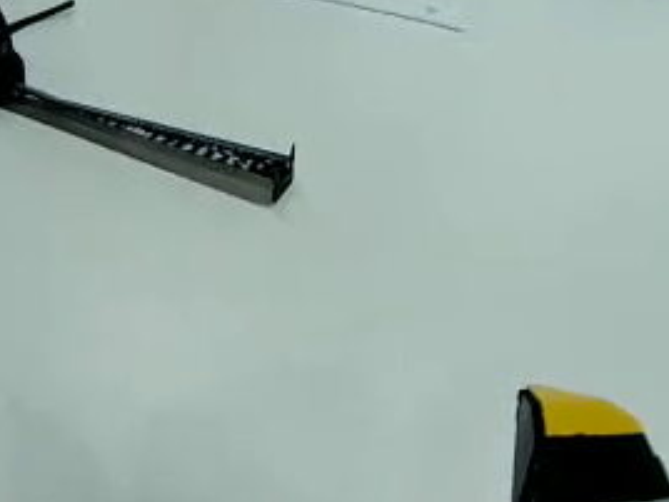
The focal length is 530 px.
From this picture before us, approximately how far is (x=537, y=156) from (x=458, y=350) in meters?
0.179

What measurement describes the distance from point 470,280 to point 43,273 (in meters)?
0.209

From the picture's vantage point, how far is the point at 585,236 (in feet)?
0.964

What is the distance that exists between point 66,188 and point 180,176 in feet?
0.223

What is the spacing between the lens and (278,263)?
25.5 cm

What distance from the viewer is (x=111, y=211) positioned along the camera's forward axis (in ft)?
0.869

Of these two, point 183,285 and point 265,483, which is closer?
point 265,483

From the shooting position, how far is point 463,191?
1.022 feet

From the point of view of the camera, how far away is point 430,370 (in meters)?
0.222

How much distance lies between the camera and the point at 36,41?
0.405 m

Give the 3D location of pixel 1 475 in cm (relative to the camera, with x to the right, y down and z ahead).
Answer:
(-11.6, 9.1, 15.7)

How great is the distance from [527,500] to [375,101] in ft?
1.101

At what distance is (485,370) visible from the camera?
0.738 feet

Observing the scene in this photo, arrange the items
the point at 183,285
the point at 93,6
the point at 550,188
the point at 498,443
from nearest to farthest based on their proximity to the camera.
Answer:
the point at 498,443 → the point at 183,285 → the point at 550,188 → the point at 93,6

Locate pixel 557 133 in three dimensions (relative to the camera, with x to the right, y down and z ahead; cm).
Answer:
(17.3, -8.0, 37.2)

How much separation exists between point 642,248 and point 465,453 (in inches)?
7.21

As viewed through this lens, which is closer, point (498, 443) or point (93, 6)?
point (498, 443)

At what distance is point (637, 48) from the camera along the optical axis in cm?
54.2

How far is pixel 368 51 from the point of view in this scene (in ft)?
1.429

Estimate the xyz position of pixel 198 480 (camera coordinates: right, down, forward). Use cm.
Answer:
(-4.4, 8.5, 17.5)

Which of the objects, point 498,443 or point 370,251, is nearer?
point 498,443

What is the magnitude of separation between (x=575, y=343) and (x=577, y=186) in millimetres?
131

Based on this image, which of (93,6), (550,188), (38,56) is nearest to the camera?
(550,188)
